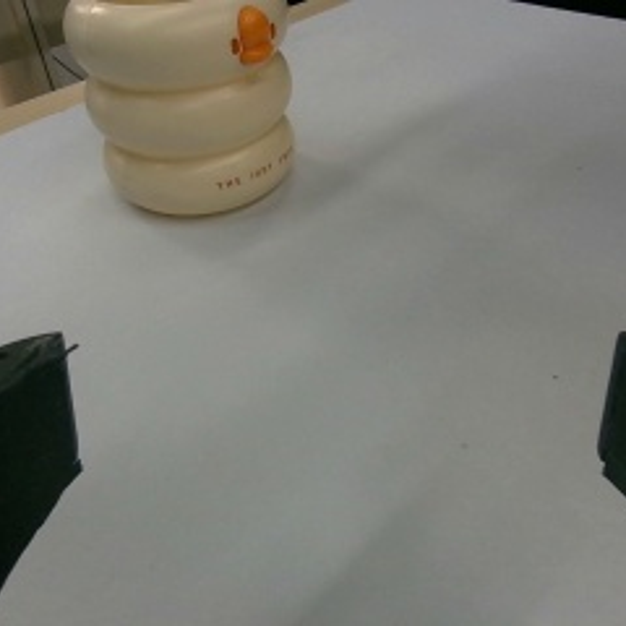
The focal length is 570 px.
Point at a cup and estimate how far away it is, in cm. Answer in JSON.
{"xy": [196, 118], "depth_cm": 25.3}
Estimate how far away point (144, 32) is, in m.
0.231
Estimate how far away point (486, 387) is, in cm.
20.8
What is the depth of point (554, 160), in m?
0.317
